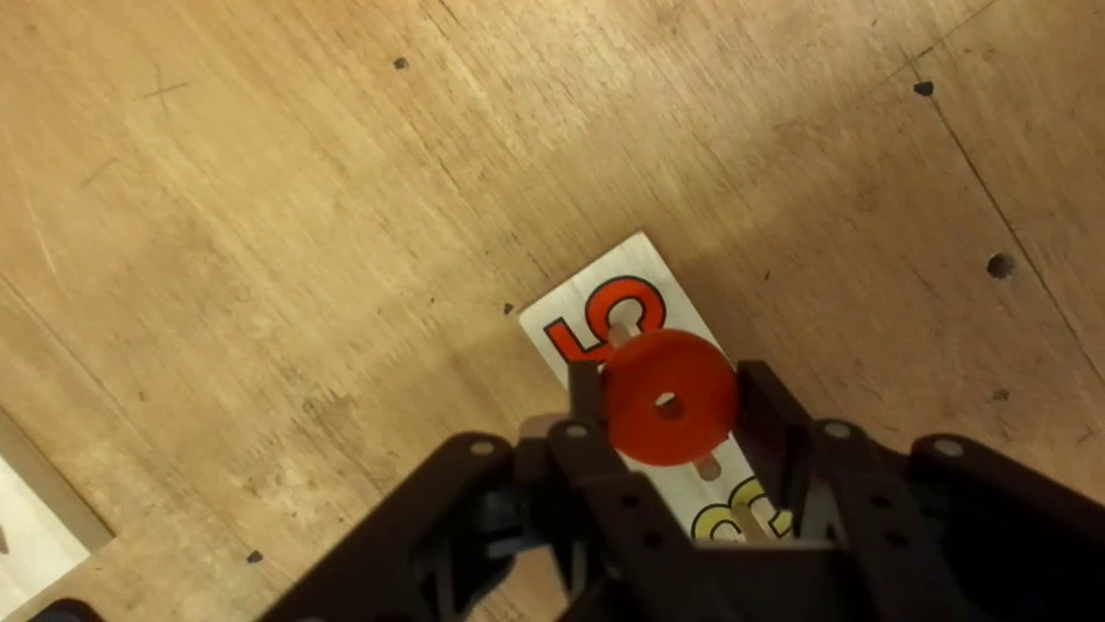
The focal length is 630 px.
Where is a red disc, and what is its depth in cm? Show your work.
Pixel: (669, 383)
Opposite edges: (659, 330), (681, 463)
Apparent size = √((681 − 659)² + (463 − 330)²) = 135 px
Actual size ≈ 3.5 cm
Distance from the camera = focal length × actual size / apparent size = 630 × 3.5 / 135 = 16.3 cm
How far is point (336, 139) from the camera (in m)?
0.22
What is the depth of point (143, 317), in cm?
23.5
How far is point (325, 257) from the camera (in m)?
0.23
